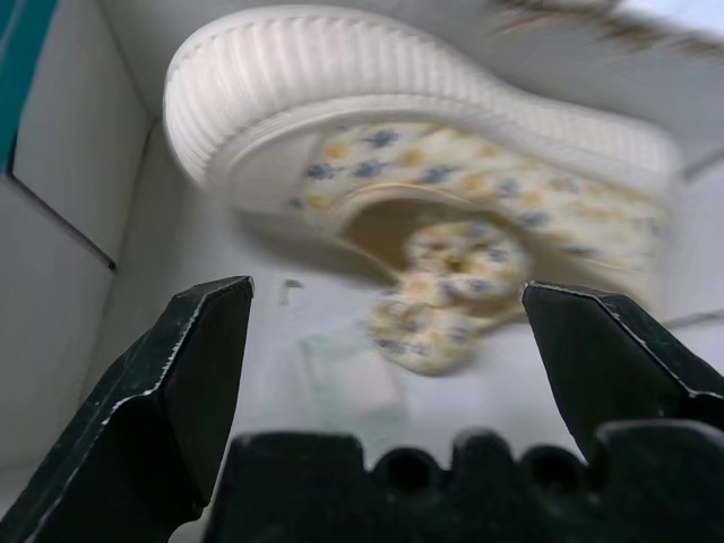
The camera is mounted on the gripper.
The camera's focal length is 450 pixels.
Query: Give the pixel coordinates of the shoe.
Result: 422,135
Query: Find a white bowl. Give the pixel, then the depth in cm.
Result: I don't see a white bowl.
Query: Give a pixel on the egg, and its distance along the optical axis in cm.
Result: This photo doesn't show any egg.
